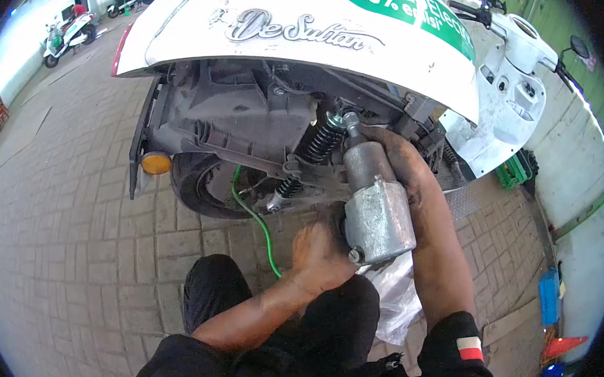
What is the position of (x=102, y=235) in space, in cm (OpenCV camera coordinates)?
(-92.5, 21.4, 66.7)

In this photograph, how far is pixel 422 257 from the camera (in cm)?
27.0

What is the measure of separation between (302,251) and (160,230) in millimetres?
792

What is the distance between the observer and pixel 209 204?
62.6 centimetres

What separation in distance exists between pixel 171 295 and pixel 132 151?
660 mm

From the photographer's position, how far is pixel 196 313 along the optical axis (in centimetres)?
45.3

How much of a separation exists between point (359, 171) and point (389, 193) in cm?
4.7

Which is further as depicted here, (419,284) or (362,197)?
(419,284)

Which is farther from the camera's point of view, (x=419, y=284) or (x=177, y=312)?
(x=177, y=312)

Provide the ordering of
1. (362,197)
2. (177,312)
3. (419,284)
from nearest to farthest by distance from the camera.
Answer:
(362,197)
(419,284)
(177,312)

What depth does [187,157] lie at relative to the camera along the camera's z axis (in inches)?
17.36

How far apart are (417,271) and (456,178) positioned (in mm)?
724

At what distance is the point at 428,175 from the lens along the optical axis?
0.798ft

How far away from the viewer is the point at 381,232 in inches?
8.42

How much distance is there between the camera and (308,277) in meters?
0.246

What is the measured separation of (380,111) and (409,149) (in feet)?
0.333

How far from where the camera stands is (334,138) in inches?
14.14

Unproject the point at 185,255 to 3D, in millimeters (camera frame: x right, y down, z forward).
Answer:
(-480, 278, 776)

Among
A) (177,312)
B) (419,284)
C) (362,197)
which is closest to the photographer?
(362,197)

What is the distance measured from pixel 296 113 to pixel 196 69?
0.644ft

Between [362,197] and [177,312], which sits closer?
[362,197]

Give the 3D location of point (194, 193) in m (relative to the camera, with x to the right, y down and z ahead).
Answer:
(-0.298, 0.014, 0.553)

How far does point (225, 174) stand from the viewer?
53.3 cm
